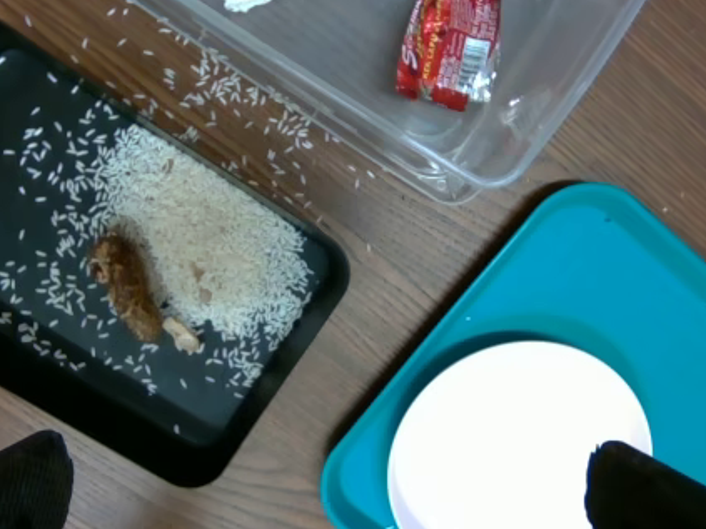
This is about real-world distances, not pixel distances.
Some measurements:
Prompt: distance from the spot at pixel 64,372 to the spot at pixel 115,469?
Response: approx 7.7 cm

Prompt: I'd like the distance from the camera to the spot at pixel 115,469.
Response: Depth: 37.0 cm.

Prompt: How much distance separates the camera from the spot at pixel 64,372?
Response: 35.6 cm from the camera.

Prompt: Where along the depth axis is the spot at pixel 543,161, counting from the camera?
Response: Roughly 37.1 cm from the viewpoint.

